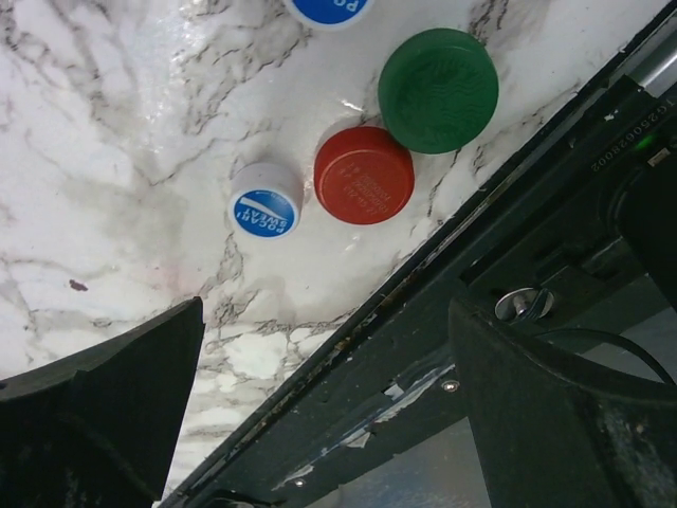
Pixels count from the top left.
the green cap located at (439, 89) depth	136 millimetres.
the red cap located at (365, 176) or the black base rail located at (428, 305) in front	The red cap.
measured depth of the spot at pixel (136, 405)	101 millimetres.
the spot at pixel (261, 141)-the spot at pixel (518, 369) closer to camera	The spot at pixel (518, 369).
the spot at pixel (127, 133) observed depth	159 millimetres.
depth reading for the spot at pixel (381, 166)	156 millimetres.
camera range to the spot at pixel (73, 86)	146 millimetres.
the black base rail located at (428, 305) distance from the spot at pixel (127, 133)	170 millimetres.
